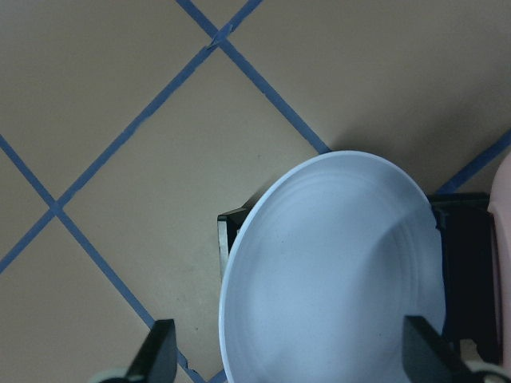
1. My fingers vs the blue plate at (335, 272): how far apart, left to right in cm? A rough figure will do.
right 5
2. Measured only along the gripper's pointing direction, how far away from the fingertips is the blue plate at (335, 272) in cm? A rough figure will do.
12
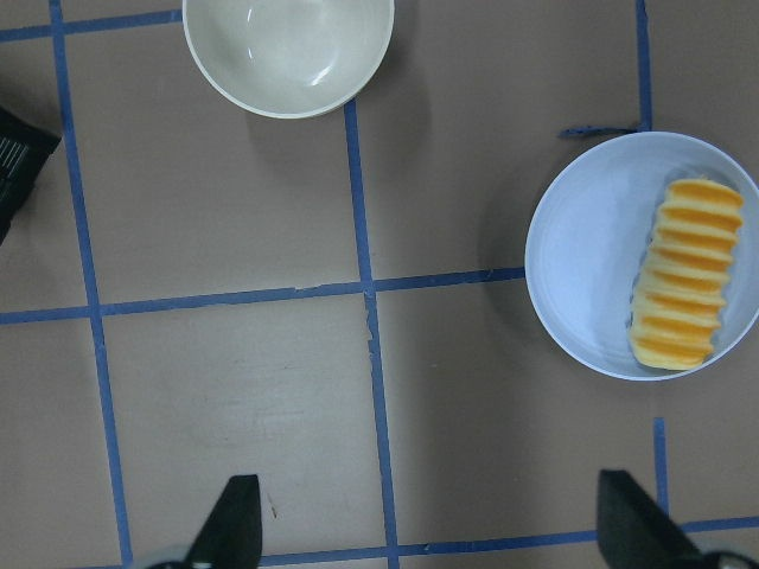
3. My fingers vs the bread at (688, 291): how far apart, left to right in cm? A rough figure will do.
right 23
4. Measured only along the gripper's pointing direction, how far away from the fingertips is the bread at (688, 291) in cm? A rough figure will do.
28
